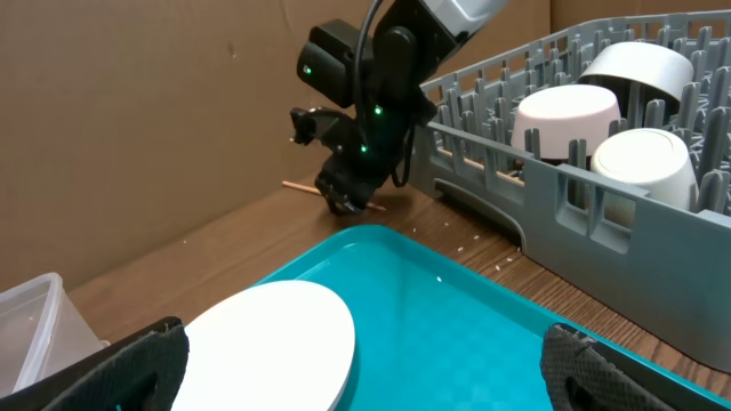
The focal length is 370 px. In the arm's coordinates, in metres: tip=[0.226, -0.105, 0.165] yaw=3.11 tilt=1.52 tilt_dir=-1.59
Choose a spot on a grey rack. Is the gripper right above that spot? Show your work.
Grey rack: pixel (651, 267)
Where the gripper would land: below the image
Gap right in the image ≈ 0.167 m
Gap up in the image ≈ 0.130 m
Image right, in the arm's axes = (cos(yaw), sin(yaw)) = (cos(3.11), sin(3.11)) = (-1.000, 0.032)
Image up, in the arm's axes = (-sin(yaw), cos(yaw)) = (-0.032, -1.000)
Move = gap right * image right + gap up * image up = 0.167 * (-1.000, 0.032) + 0.130 * (-0.032, -1.000) = (-0.171, -0.125) m
New position = tip + move = (0.226, -0.105) + (-0.171, -0.125) = (0.055, -0.230) m
Length of the move = sqrt((-0.171)^2 + (-0.125)^2) = 0.212 m
Lined up (within 0.02 m)? 0.212 >= 0.02, so no
